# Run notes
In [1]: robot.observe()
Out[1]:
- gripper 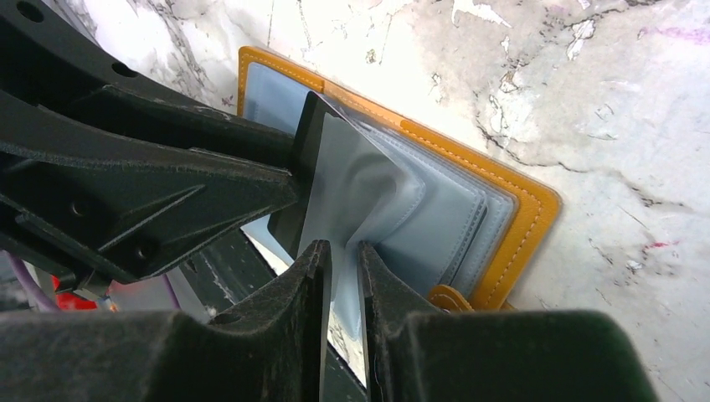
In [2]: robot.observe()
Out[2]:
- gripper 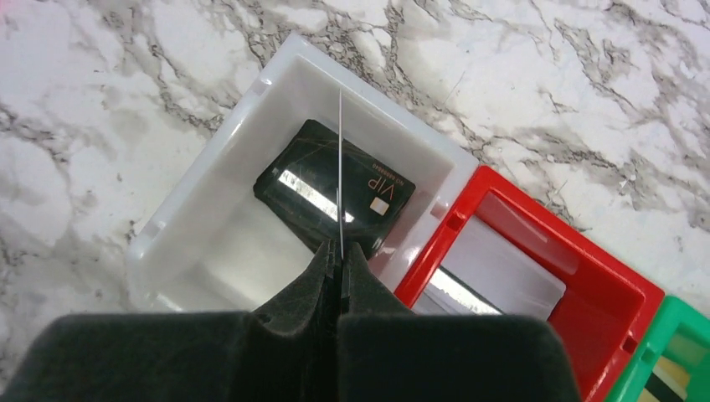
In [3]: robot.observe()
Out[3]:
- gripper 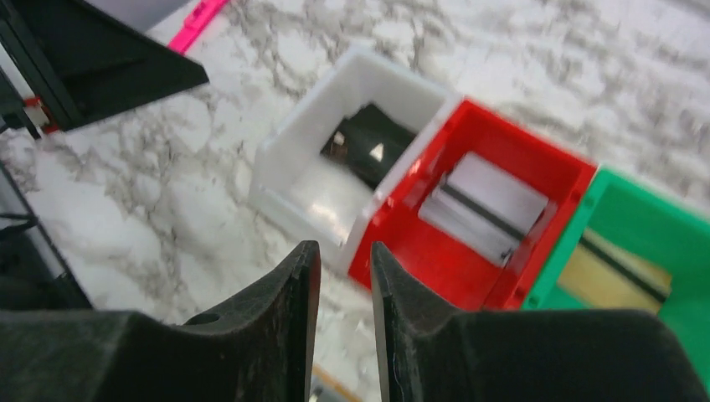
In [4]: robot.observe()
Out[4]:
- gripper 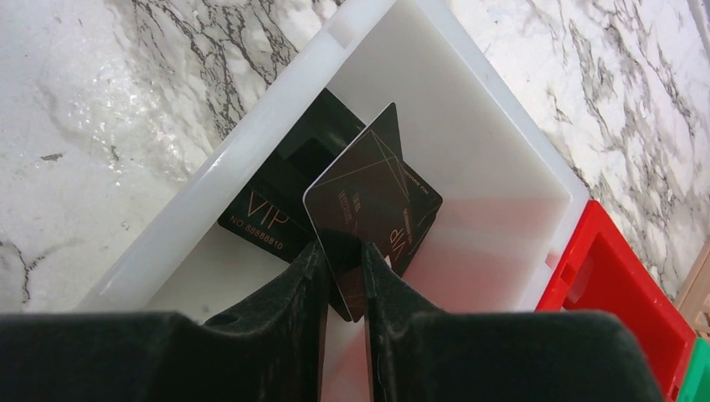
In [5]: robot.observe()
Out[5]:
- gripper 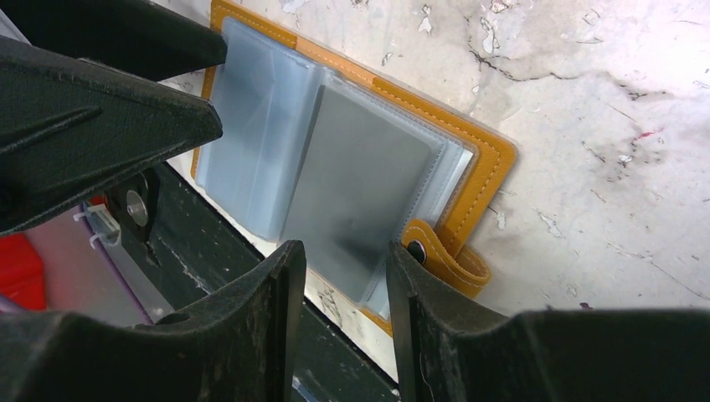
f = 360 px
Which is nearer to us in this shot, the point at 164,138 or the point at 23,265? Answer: point at 164,138
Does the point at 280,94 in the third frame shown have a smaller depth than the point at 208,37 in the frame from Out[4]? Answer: no
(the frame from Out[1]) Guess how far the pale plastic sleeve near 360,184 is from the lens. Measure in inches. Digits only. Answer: 5.8
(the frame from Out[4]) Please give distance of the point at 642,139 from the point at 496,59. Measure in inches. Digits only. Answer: 7.0
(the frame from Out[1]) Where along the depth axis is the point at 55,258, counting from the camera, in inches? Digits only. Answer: 5.5
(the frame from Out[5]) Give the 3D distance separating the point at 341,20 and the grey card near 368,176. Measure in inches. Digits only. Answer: 2.5
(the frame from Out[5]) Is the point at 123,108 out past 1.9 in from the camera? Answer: yes
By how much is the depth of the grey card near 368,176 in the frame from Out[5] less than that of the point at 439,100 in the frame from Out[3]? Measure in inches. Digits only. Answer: 7.0
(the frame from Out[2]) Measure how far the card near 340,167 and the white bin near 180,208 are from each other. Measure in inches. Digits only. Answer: 4.2
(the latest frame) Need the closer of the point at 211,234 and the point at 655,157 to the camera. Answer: point at 655,157
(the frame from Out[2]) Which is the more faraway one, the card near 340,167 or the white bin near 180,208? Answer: card
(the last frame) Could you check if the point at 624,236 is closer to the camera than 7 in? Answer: yes
